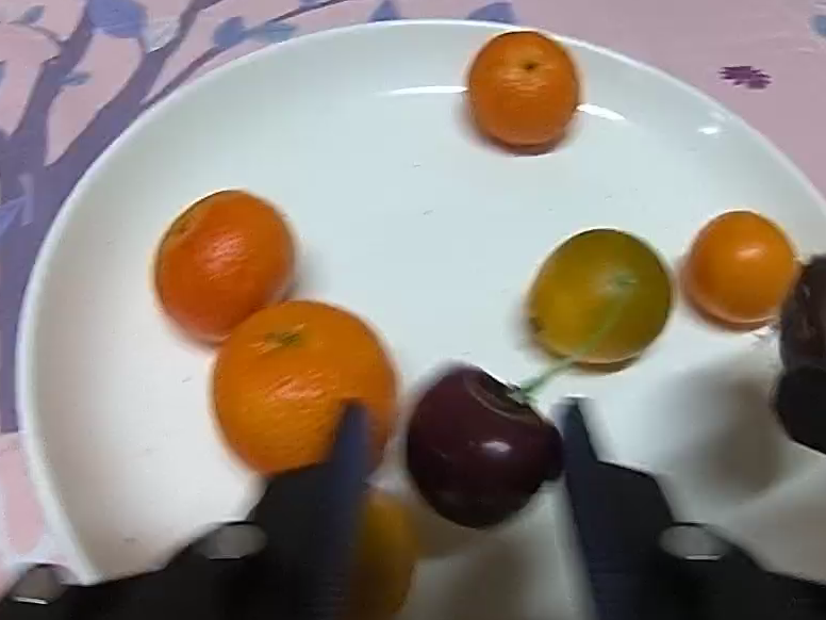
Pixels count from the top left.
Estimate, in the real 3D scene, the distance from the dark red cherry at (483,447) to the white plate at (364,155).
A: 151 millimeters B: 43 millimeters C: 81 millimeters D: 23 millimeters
A
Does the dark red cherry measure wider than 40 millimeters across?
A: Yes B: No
B
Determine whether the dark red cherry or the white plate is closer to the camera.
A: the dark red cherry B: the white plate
A
